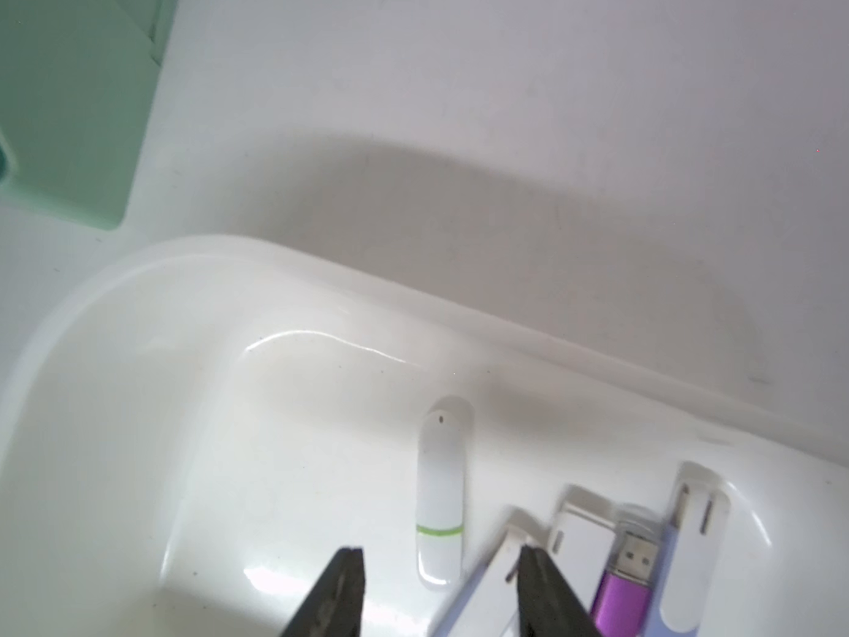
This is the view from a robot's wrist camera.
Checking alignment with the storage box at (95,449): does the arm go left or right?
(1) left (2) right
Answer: 1
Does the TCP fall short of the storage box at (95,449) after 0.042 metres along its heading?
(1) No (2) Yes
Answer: 1
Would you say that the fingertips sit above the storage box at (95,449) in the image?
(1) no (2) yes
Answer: 1
